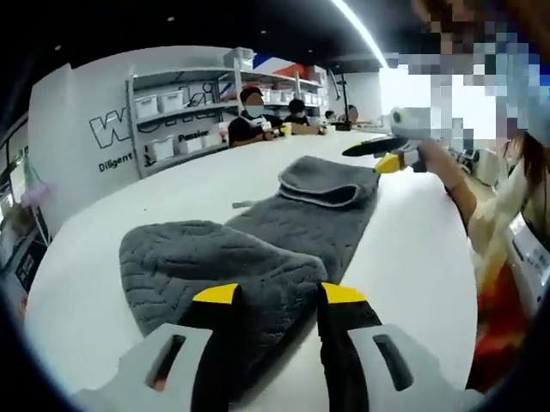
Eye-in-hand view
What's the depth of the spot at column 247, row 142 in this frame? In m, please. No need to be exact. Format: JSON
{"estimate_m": 1.4}
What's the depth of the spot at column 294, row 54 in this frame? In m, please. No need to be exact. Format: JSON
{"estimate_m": 3.4}
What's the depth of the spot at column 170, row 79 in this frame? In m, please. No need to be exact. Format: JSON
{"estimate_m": 1.7}
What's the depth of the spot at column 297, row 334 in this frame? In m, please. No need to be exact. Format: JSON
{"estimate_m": 0.1}
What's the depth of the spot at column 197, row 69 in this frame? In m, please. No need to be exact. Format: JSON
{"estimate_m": 1.7}
